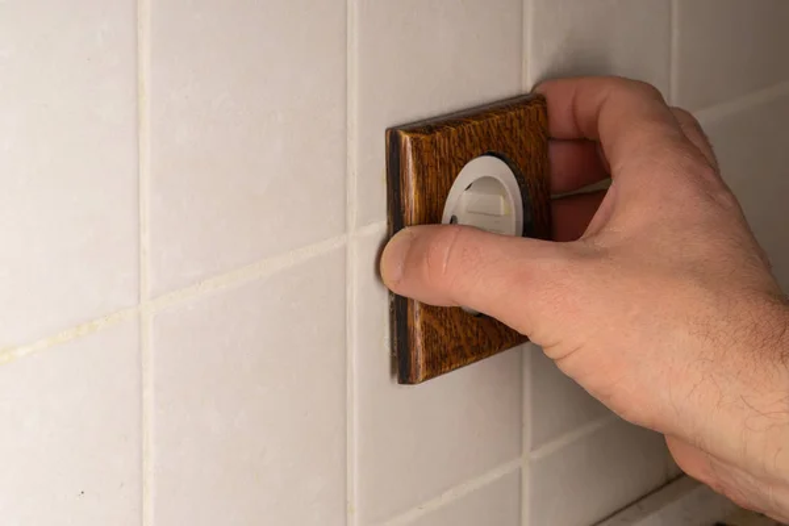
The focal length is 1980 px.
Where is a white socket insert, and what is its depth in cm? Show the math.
Location: (485, 197)
Edges: (458, 176), (522, 225)
Size in the image = √((522 - 458)² + (225 - 176)²) = 81 px
Physical size ≈ 2.8 cm
Depth = focal length × physical size / size in the image = 1980 × 2.8 / 81 = 68.4 cm
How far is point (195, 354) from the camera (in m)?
0.60
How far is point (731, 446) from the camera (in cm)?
62.8
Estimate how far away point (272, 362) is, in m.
0.62
